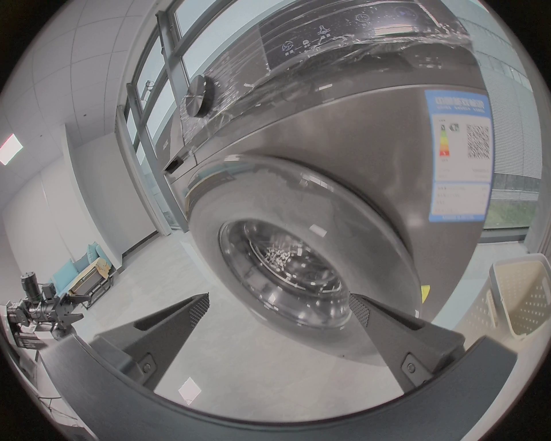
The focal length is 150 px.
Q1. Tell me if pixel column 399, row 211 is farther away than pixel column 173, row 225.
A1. Nope

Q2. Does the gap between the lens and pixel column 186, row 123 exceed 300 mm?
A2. Nope

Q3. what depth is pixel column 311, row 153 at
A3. 133 mm

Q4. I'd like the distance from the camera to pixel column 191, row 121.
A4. 186 mm

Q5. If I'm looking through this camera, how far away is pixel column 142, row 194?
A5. 2149 mm

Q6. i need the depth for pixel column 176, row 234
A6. 2492 mm

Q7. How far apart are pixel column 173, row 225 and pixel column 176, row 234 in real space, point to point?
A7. 186 mm

